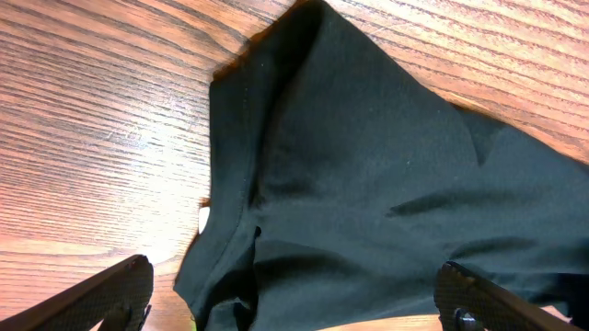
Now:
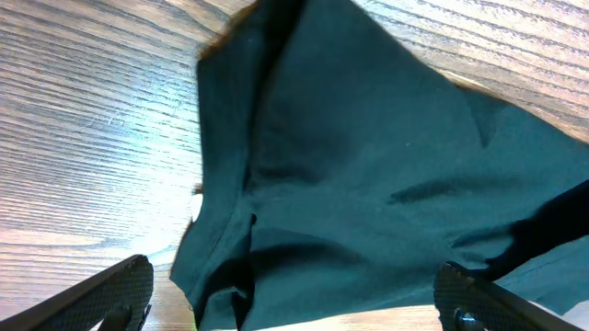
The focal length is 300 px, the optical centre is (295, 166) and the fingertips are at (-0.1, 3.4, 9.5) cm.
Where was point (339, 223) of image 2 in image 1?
[340, 236]
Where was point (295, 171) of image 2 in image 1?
[301, 187]
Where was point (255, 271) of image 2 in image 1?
[258, 282]
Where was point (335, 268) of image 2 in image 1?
[336, 279]
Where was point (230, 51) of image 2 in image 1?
[244, 73]
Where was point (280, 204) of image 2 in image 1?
[284, 217]
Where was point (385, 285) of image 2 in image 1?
[384, 296]
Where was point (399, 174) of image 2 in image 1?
[399, 189]
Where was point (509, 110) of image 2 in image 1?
[505, 130]
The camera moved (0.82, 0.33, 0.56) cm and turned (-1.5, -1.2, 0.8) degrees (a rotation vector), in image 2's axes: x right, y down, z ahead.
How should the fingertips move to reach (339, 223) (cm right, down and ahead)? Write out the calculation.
In image 1: (340, 236)
Lens distortion: small
Without the rotation = (340, 236) rotated by (1.5, 1.2, -0.8) degrees = (347, 227)
Parallax in x = 347 − 339 = 8 px, too small to triangulate
Depth by eye ≈ 19.6 cm
Right of the camera = (x − centre x) × depth / focal length = (339 − 295) × 19.6 / 300 = 2.9 cm
Down from the camera = (y − centre y) × depth / focal length = (223 − 166) × 19.6 / 300 = 3.7 cm
From the fingertips = (right, down, depth) − fingertips = (2.9, 3.7, 19.6) − (-0.1, 3.4, 9.5) = (3.0, 0.3, 10.1) cm
Between the fingers? no
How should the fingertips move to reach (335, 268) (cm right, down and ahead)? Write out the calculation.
In image 1: (336, 279)
Lens distortion: small
Without the rotation = (336, 279) rotated by (1.5, 1.2, -0.8) degrees = (344, 270)
Parallax in x = 344 − 335 = 9 px, too small to triangulate
Depth by eye ≈ 20.6 cm
Right of the camera = (x − centre x) × depth / focal length = (335 − 295) × 20.6 / 300 = 2.7 cm
Down from the camera = (y − centre y) × depth / focal length = (268 − 166) × 20.6 / 300 = 7.0 cm
From the fingertips = (right, down, depth) − fingertips = (2.7, 7.0, 20.6) − (-0.1, 3.4, 9.5) = (2.8, 3.6, 11.1) cm
Between the fingers? no
